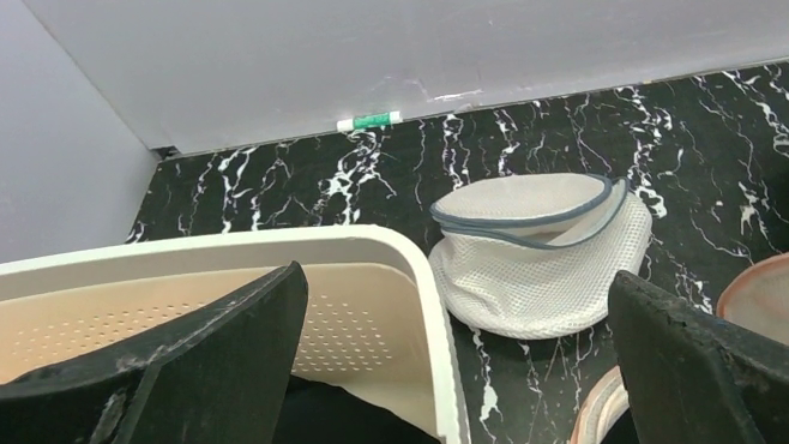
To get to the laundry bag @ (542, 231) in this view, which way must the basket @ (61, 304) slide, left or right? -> right
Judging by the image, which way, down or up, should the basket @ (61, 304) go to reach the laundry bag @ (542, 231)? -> up
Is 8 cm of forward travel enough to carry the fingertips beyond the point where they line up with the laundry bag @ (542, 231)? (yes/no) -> no
